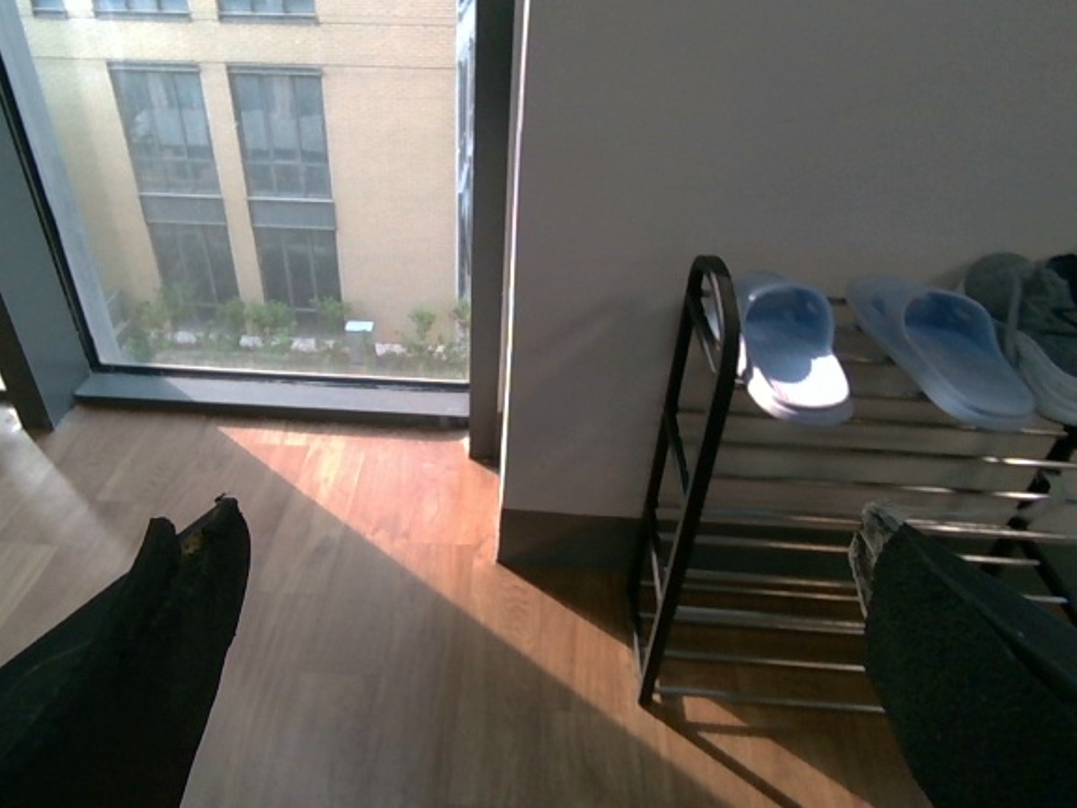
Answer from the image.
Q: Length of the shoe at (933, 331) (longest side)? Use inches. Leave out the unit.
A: 6.6
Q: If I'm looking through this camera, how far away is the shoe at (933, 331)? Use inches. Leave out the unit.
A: 24.9
